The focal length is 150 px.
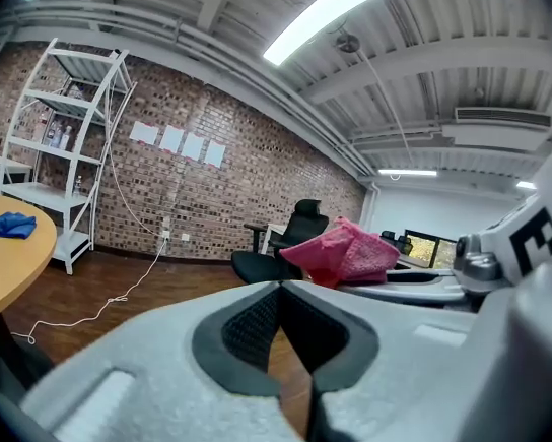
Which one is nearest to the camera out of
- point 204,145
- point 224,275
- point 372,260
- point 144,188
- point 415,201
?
point 372,260

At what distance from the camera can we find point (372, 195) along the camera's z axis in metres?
4.159

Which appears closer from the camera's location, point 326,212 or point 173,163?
point 173,163

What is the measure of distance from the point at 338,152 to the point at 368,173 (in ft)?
3.961

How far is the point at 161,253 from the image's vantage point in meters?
1.680

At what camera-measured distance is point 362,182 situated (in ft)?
13.263

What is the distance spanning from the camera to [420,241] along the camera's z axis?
3.448 metres

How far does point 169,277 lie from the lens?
147.7 centimetres

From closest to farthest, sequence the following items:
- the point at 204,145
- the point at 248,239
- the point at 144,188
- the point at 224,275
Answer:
the point at 144,188, the point at 204,145, the point at 224,275, the point at 248,239

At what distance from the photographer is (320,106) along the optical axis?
219.4cm

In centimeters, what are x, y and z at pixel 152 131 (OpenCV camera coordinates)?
(-140.9, -97.8, 129.6)

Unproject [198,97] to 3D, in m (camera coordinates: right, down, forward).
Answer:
(-0.990, -1.527, 1.452)

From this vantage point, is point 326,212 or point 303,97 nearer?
point 303,97

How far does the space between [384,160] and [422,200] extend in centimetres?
162.8

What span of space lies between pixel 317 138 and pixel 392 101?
4.987 feet

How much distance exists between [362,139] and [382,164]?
1.598 meters

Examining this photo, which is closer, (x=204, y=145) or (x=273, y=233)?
(x=204, y=145)

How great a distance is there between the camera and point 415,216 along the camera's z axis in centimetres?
336.3

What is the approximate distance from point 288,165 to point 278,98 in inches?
42.68

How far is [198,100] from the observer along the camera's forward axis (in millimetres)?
1465

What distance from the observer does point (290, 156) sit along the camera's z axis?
2504 mm

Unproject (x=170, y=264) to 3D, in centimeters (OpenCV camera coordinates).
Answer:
(-133.3, 57.5, 172.9)

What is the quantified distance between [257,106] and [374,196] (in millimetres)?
4111
